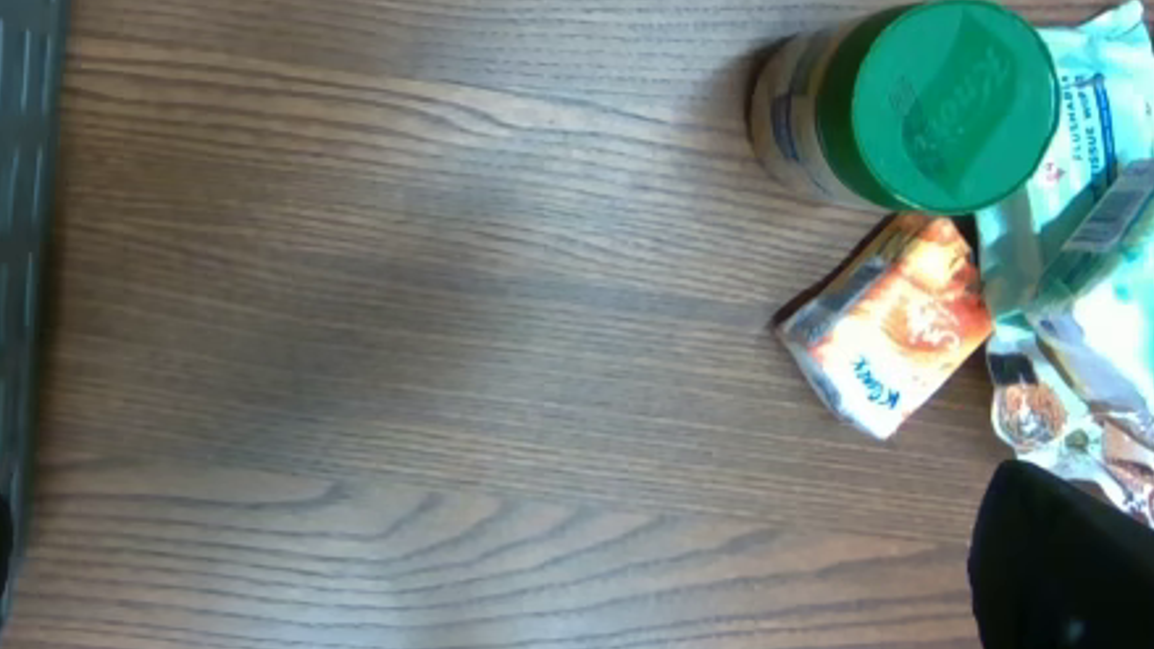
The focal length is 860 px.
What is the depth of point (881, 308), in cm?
31.5
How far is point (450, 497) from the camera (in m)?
0.34
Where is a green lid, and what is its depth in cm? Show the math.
Position in the image: (937, 103)
Endpoints: (818, 105), (1058, 105)
Size in the image = 1058 - 818 = 240 px
Physical size ≈ 6.9 cm
Depth = focal length * physical size / size in the image = 860 * 6.9 / 240 = 24.7 cm
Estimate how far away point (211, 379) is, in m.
0.34
